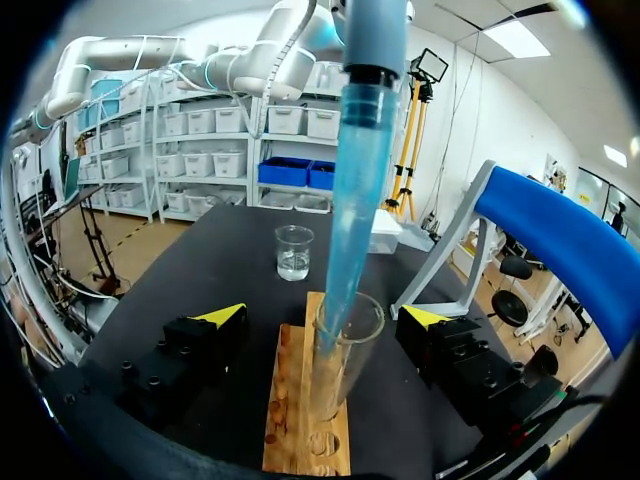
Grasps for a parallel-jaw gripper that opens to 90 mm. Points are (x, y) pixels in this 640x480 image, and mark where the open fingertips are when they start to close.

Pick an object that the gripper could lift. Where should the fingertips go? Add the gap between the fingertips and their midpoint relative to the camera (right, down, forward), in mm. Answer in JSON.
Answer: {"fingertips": [[268, 248], [317, 251]], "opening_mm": 86, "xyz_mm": [-55, 28, 368]}

